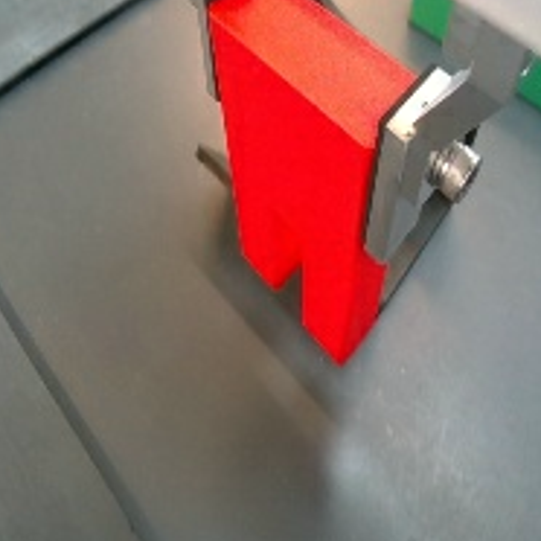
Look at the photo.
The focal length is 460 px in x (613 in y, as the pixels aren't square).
What's the z-distance of the spot at (420, 484) from the camera? (Unit: centimeters)
21.8
Under 10 cm from the camera, the spot at (286, 263)? True or false?
false
Along the viewing direction, how far away is the spot at (365, 376)? (Unit: centimeters)
24.1
